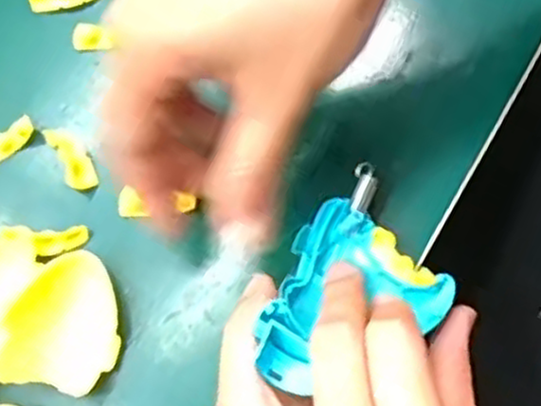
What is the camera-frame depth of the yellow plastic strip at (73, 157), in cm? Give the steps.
Edge pixels: (58, 129), (88, 190)
Actual span parallel to the image plane ≈ 2.6 cm
Span in pixels = √((88 − 58)² + (190 − 129)²) = 68 px
Focal length ≈ 740 px
Distance = focal length × actual span / span in pixels = 740 × 2.6 / 68 = 28.3 cm
